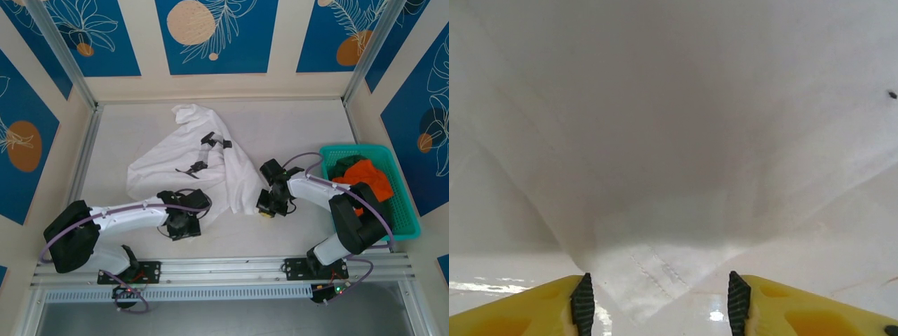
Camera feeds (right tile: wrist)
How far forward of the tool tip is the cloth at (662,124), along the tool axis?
1.6 centimetres
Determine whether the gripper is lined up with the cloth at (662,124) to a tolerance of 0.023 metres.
no
